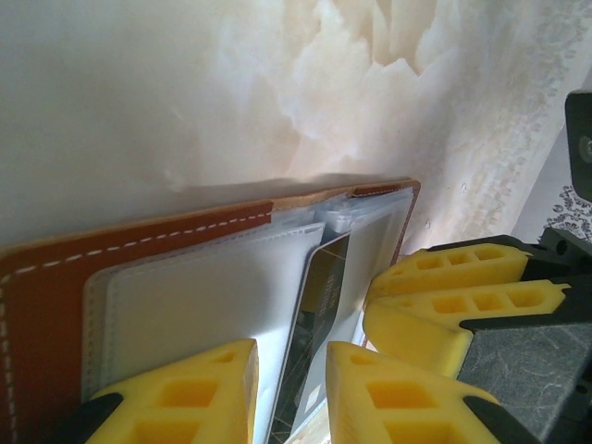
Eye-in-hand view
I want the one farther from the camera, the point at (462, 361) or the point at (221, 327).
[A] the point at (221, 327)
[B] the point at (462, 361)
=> B
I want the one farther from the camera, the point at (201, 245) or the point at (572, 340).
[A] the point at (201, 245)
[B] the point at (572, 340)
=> B
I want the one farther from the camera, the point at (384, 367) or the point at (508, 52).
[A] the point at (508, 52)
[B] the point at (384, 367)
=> A
